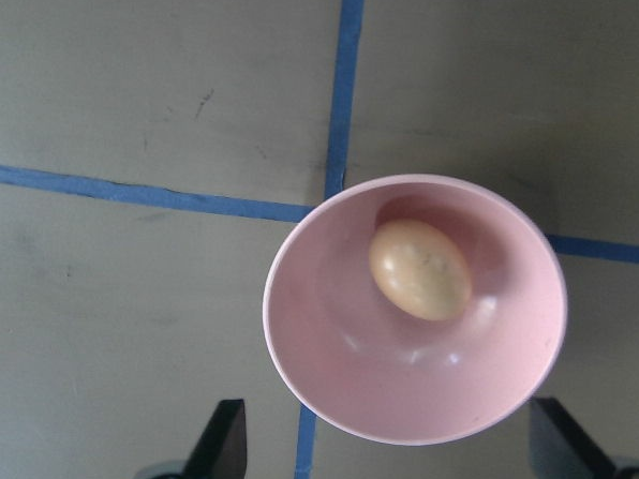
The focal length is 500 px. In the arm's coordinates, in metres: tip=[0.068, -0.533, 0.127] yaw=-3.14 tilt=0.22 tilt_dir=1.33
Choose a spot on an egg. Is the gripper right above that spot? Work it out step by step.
Egg: at (420, 268)
Where the gripper would land: (380, 291)
Gap right in the picture ≈ 0.019 m
Gap up in the picture ≈ 0.015 m
Picture right, in the arm's axes = (cos(yaw), sin(yaw)) = (cos(-3.14), sin(-3.14)) = (-1.000, -0.002)
Picture up, in the arm's axes = (-sin(yaw), cos(yaw)) = (0.002, -1.000)
Move = gap right × picture right + gap up × picture up = 0.019 × (-1.000, -0.002) + 0.015 × (0.002, -1.000) = (-0.019, -0.015) m
Goal = tip + move = (0.068, -0.533) + (-0.019, -0.015) = (0.049, -0.548) m
Length of the move = √((-0.019)² + (-0.015)²) = 0.024 m
Lined up (within 0.02 m)? 0.024 ≥ 0.02, so no
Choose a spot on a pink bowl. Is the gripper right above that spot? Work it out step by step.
Pink bowl: at (353, 384)
Where the gripper would land: (380, 291)
Gap right in the picture ≈ -0.014 m
Gap up in the picture ≈ -0.050 m
Picture right, in the arm's axes = (cos(yaw), sin(yaw)) = (cos(-3.14), sin(-3.14)) = (-1.000, -0.002)
Picture up, in the arm's axes = (-sin(yaw), cos(yaw)) = (0.002, -1.000)
Move = gap right × picture right + gap up × picture up = -0.014 × (-1.000, -0.002) + (-0.050) × (0.002, -1.000) = (0.014, 0.050) m
Goal = tip + move = (0.068, -0.533) + (0.014, 0.050) = (0.082, -0.483) m
Length of the move = √(0.014² + 0.050²) = 0.052 m
Lined up (within 0.02 m)? 0.052 ≥ 0.02, so no
